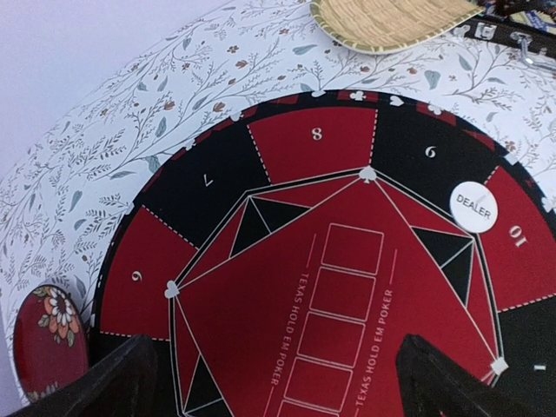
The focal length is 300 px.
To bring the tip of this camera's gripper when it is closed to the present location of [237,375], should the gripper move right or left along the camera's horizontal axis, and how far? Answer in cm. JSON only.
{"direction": "left", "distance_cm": 3.1}

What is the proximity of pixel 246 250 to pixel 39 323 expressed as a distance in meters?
0.279

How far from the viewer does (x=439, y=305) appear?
19.8 cm

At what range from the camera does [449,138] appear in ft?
0.812

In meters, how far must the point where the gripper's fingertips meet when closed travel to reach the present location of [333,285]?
0.137

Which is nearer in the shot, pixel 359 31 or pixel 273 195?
pixel 273 195

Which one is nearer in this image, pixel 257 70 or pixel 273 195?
pixel 273 195

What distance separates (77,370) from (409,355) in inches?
12.38

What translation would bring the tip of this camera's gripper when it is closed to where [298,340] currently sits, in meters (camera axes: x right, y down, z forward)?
(0.017, 0.052, 0.118)

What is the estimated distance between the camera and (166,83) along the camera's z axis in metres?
0.365

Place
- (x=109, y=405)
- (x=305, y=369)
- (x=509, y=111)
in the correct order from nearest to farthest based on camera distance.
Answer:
(x=109, y=405), (x=305, y=369), (x=509, y=111)

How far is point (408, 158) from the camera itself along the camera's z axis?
0.249m

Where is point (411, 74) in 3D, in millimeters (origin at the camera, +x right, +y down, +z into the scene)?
(152, -147, 289)

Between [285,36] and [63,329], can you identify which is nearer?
[63,329]

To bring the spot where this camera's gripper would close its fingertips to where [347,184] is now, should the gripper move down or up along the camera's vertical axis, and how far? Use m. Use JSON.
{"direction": "up", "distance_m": 0.069}

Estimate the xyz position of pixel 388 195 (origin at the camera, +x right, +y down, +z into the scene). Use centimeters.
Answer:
(9.6, -0.8, 24.1)

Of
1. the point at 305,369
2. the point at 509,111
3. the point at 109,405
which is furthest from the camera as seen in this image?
the point at 509,111

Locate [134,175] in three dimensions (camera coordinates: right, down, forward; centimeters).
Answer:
(-16.2, -3.3, 31.2)

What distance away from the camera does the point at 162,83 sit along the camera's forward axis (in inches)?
14.47

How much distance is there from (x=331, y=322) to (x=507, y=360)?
0.510 feet

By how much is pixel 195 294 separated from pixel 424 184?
22.1 cm

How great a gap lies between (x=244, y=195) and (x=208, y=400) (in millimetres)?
184

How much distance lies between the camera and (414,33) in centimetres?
28.9

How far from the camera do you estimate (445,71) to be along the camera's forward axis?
0.282 meters

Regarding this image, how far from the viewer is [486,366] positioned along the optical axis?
16.8cm

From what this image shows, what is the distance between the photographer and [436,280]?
0.206 metres

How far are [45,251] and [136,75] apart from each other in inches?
11.41
